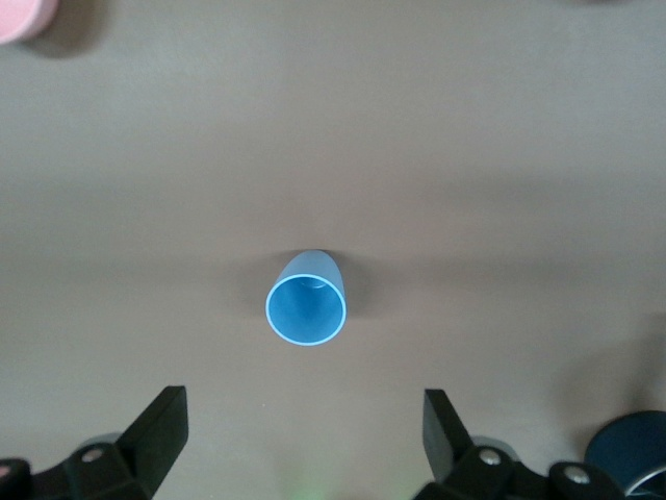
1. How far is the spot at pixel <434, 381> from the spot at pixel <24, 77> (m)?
0.602 metres
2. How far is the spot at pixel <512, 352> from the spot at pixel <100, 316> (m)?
0.543 metres
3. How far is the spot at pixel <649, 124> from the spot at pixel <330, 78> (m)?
0.338 metres
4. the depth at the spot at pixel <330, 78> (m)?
0.417 metres
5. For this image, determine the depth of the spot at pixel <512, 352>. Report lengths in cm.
52.1 centimetres
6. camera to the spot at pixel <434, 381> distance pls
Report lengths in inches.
21.3 inches
